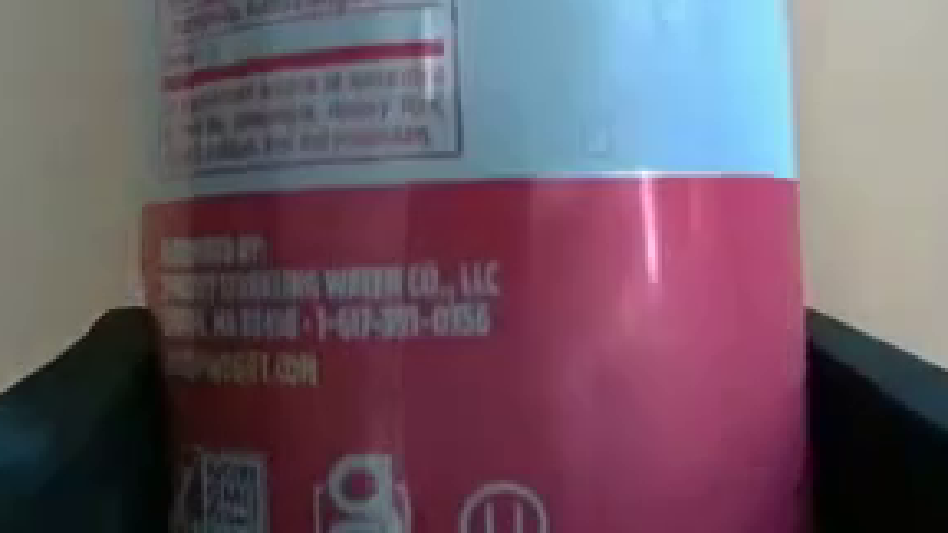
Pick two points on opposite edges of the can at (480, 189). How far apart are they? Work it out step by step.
True size ≈ 5.4 cm
Opposite edges: (150, 196), (795, 184)
Size in pixels = √((795 − 150)² + (196 − 184)²) = 645 px
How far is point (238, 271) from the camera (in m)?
0.08
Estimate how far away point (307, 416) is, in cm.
8.0
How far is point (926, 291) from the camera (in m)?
0.14
